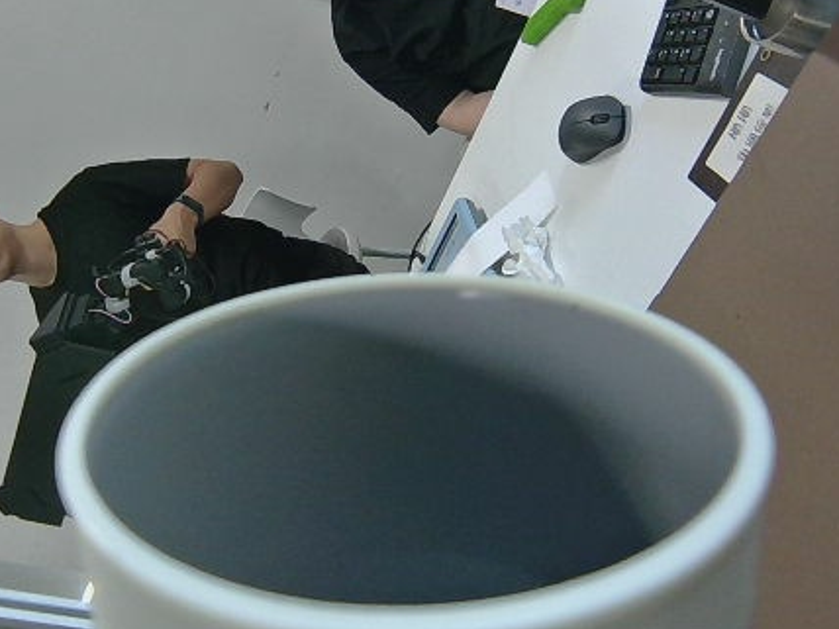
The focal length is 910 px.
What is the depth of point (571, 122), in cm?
102.0
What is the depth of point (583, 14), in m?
1.131
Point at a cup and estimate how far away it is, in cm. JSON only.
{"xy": [393, 486], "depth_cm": 14.7}
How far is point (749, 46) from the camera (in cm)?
81.2
